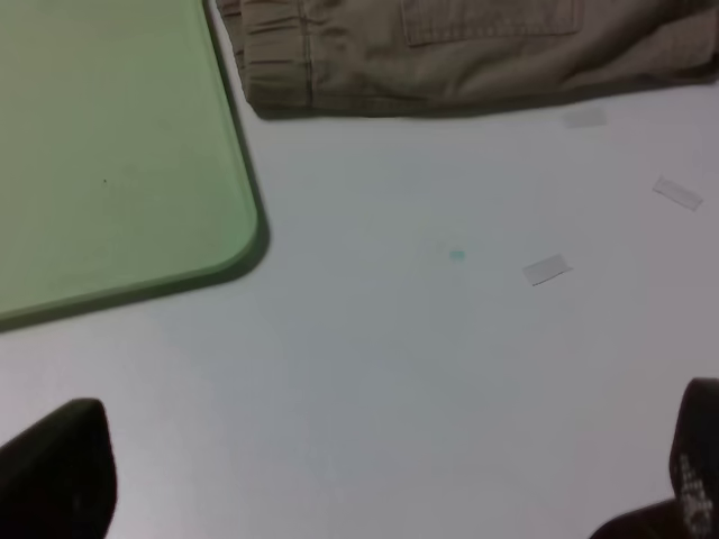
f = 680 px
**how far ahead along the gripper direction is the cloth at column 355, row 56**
~14.0 inches

